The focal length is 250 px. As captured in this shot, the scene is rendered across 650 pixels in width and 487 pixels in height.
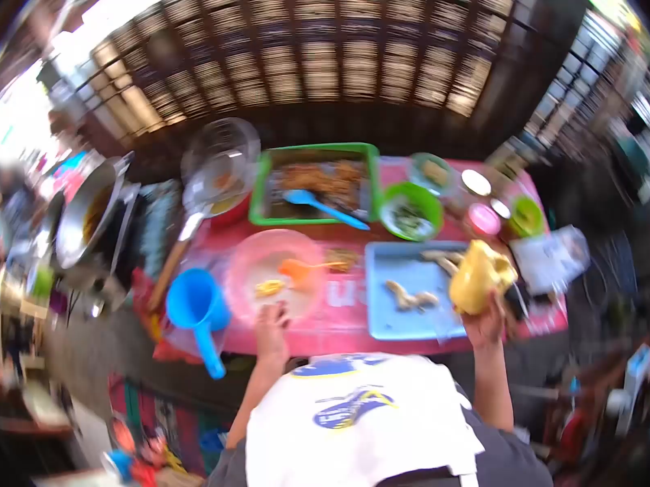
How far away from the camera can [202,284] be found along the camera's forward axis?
523 millimetres

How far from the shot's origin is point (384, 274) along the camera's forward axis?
1.950 ft

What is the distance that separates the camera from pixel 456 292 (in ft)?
1.127

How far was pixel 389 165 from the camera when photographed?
0.706 meters

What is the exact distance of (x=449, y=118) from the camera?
95.8 cm

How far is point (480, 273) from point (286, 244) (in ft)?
1.382

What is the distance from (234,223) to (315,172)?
0.934 feet

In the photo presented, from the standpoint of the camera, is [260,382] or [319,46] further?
[319,46]

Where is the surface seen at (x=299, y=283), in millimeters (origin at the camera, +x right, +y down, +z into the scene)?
(-61, 94, 583)

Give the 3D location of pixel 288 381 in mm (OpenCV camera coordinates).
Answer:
(-44, 164, 263)

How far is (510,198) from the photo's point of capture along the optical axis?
636 mm

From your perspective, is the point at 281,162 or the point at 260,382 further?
the point at 281,162

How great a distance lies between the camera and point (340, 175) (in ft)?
2.403

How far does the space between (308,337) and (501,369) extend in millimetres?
417

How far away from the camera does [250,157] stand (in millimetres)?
622

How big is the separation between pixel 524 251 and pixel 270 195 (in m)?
0.769

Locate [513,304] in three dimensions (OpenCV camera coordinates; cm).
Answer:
(48.9, 15.7, 49.7)

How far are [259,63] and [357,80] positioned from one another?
0.418 metres

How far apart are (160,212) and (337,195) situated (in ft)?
2.101

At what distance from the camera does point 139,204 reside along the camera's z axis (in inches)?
27.36
